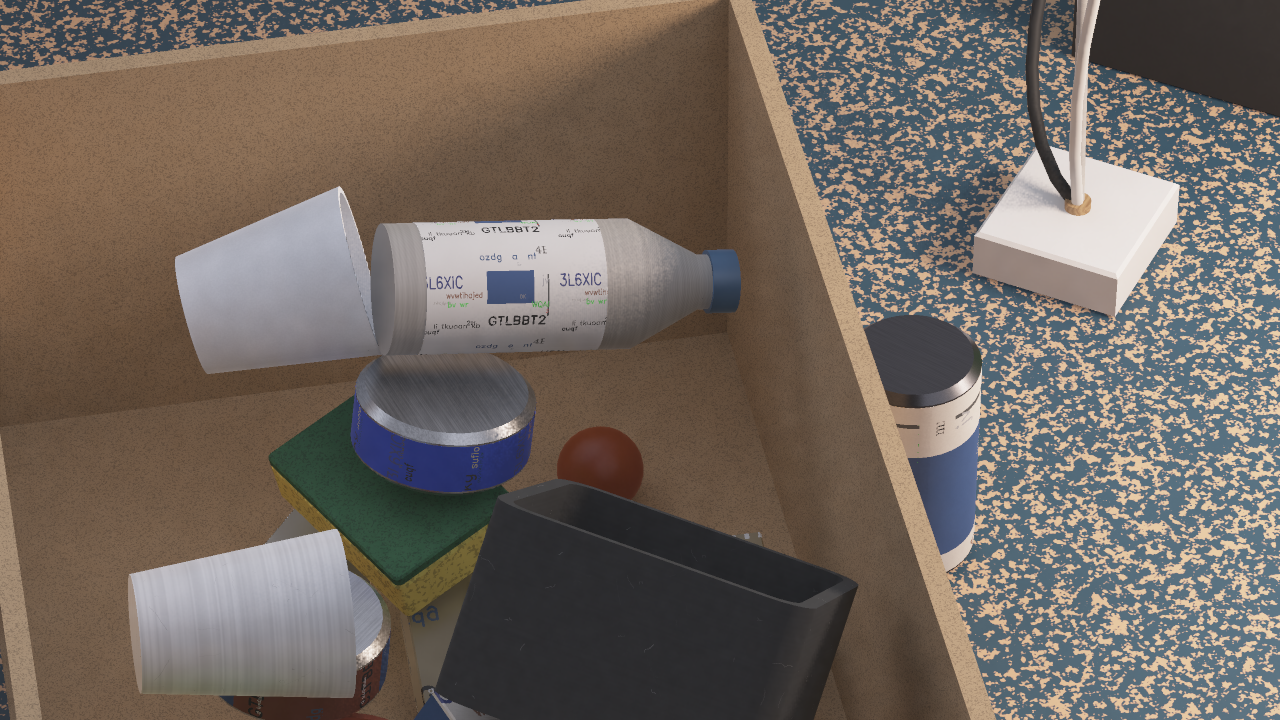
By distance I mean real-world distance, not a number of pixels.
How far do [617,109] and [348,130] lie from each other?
0.134 meters

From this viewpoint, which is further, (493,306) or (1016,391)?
(1016,391)

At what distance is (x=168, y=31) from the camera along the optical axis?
2.891m

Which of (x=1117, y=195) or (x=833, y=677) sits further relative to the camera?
(x=1117, y=195)

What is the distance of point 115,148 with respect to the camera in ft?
8.334

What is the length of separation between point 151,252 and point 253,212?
0.055 metres

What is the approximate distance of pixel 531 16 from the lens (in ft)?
8.329

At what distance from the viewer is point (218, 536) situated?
8.467ft

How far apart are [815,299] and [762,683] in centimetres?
29.3

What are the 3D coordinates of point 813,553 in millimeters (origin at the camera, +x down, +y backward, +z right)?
(93, -2516, 83)

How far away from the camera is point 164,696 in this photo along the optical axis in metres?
2.497

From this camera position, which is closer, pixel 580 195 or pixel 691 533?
pixel 691 533

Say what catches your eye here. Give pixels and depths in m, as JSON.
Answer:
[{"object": "bin", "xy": [637, 617], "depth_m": 2.182}, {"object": "sponge", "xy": [381, 514], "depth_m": 2.455}]

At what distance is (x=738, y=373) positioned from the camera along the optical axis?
2.669m

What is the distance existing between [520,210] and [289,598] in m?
0.383

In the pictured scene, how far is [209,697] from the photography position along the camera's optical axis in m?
2.496

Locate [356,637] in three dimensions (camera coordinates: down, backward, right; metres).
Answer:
(0.126, -2.370, -0.128)

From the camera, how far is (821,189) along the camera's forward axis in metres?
2.784
